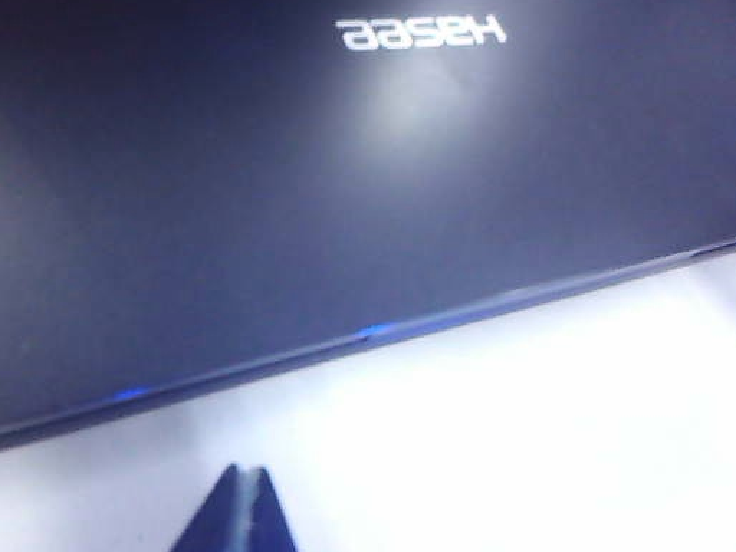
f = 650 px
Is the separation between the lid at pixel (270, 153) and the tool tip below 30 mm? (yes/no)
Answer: No
